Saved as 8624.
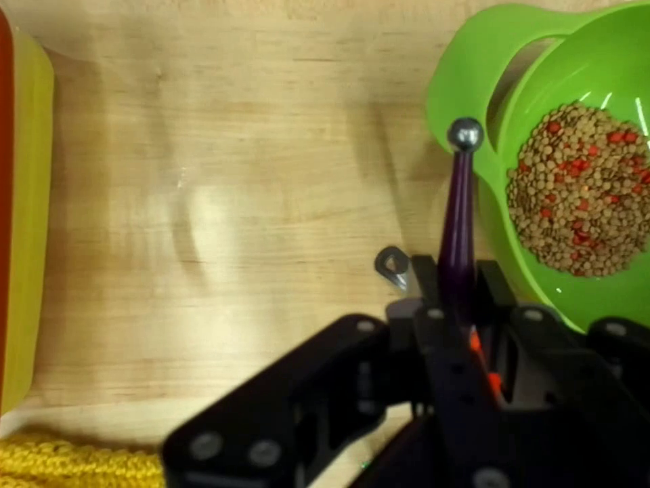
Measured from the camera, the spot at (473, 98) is 23.7 cm away.
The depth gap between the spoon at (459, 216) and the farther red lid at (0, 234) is 7.7 cm.
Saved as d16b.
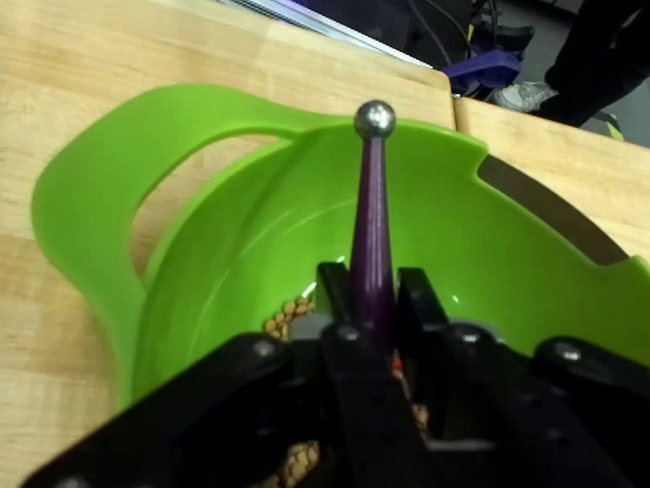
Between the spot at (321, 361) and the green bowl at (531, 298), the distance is 14.0 cm.
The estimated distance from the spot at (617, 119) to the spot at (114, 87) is 243.7 cm.
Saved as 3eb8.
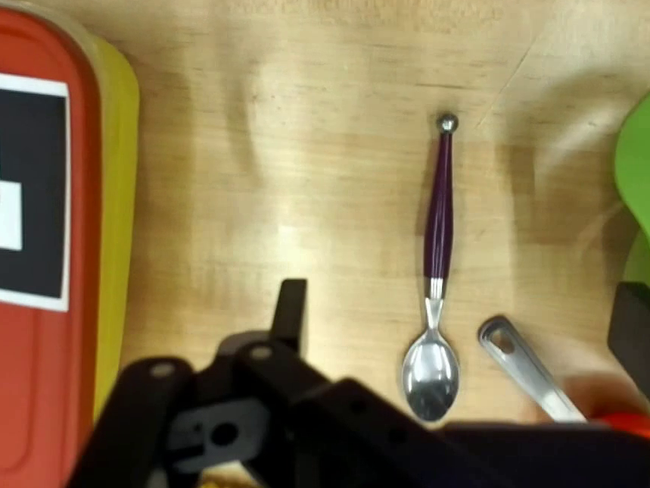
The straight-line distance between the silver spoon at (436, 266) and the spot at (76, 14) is 22.3 cm.
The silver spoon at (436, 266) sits 29.2 cm from the camera.
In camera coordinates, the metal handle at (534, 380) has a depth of 30.0 cm.
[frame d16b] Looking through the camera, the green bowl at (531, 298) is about 24.0 cm away.
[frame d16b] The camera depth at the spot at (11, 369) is 20.4 cm.
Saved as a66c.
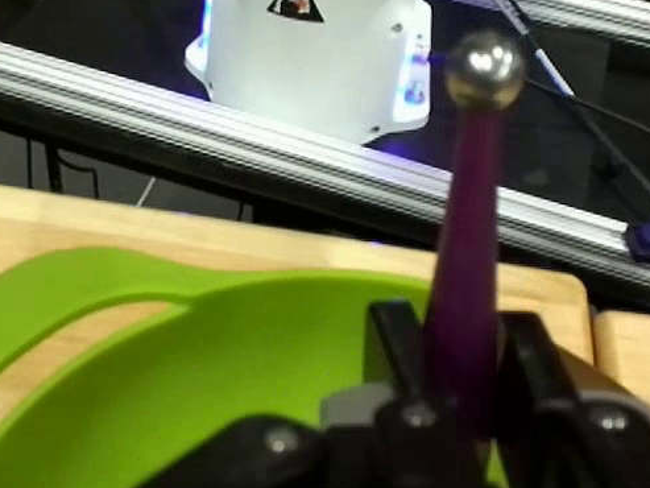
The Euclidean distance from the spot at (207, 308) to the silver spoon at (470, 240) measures 11.1 cm.
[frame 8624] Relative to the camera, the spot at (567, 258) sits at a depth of 31.4 cm.
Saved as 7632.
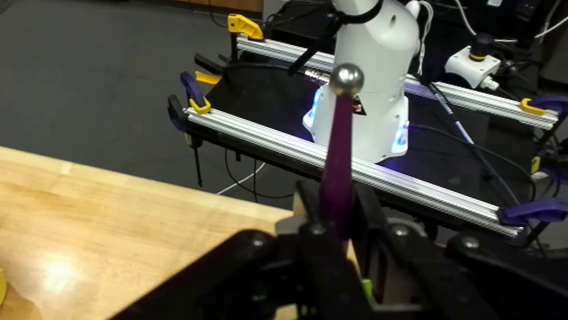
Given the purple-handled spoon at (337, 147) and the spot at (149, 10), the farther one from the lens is the spot at (149, 10).
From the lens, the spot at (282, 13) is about 99.2 cm away.
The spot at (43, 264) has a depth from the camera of 36.6 cm.
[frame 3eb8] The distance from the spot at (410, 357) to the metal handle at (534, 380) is 6.9 cm.
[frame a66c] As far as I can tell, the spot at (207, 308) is 24.8 cm from the camera.
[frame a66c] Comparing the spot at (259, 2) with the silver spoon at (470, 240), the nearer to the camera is the silver spoon at (470, 240).
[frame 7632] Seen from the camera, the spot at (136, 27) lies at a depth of 248.8 cm.
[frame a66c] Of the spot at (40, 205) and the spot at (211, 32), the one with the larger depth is the spot at (211, 32).
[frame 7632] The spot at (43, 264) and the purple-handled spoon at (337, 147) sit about 33.6 cm from each other.
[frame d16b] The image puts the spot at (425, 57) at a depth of 68.2 cm.
